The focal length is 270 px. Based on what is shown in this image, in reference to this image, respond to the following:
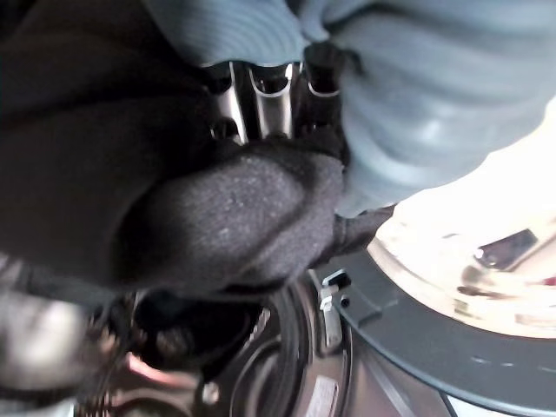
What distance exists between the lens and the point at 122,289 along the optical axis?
76mm

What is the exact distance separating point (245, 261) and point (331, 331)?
25.6cm

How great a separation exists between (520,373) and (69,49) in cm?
29.6

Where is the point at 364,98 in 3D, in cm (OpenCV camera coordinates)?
(1.8, -2.8, 6.1)

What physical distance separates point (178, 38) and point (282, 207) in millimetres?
52

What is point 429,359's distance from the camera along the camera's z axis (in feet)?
0.716

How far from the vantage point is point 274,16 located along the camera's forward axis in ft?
0.199

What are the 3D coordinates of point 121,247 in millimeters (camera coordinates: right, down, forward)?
(-43, 6, 72)

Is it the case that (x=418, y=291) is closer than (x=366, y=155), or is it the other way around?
(x=366, y=155)

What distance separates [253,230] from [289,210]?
0.013 metres

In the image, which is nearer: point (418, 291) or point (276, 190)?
point (276, 190)

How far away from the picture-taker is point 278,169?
0.262 ft

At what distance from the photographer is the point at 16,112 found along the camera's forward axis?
0.061 metres

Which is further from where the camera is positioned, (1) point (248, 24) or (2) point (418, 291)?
(2) point (418, 291)

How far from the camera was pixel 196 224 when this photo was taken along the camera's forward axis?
73 millimetres

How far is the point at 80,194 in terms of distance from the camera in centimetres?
6.5

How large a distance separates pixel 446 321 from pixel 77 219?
10.44 inches

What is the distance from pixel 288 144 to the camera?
0.280 ft

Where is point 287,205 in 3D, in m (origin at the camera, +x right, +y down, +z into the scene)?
(0.001, -0.006, 0.081)

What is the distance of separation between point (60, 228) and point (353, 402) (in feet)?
1.005

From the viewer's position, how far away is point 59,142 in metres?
0.062
